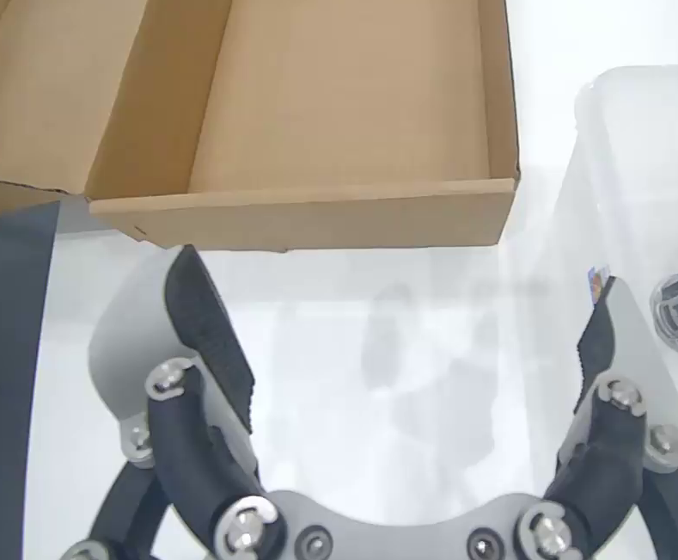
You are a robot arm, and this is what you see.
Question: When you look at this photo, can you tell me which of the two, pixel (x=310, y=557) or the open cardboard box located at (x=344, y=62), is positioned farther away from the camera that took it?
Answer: open cardboard box located at (x=344, y=62)

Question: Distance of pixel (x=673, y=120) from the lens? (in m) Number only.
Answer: 0.161

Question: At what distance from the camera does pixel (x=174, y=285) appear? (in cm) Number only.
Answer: 9.9

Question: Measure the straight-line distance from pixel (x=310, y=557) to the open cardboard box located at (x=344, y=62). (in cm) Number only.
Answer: 30.6

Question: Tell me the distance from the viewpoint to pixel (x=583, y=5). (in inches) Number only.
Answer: 10.5

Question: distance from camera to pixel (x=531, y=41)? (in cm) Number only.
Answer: 26.7

